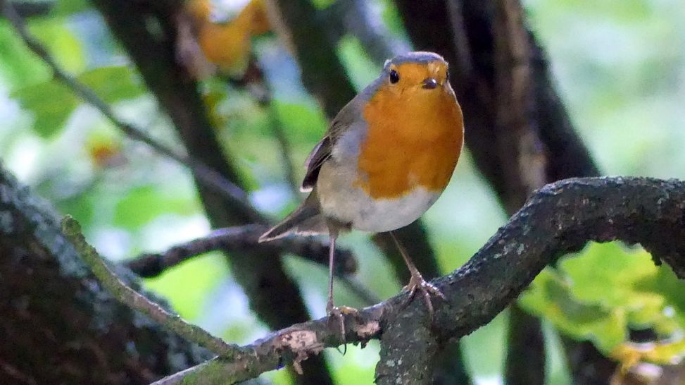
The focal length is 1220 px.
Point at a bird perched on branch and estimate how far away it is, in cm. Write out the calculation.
Location: (382, 160)
Opposite edges: (327, 312), (441, 56)
Apparent size = √((441 - 327)² + (312 - 56)²) = 280 px
Physical size ≈ 12.9 cm
Distance = focal length · physical size / apparent size = 1220 · 12.9 / 280 = 56.2 cm
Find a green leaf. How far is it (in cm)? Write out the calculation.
Location: (65, 100)
Opposite edges: (25, 108), (134, 77)
Apparent size = √((134 - 25)² + (108 - 77)²) = 113 px
Physical size ≈ 6.5 cm
Distance = focal length · physical size / apparent size = 1220 · 6.5 / 113 = 70.2 cm
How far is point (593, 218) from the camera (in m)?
0.493
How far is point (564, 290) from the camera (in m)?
0.557
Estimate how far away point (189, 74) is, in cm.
73.6
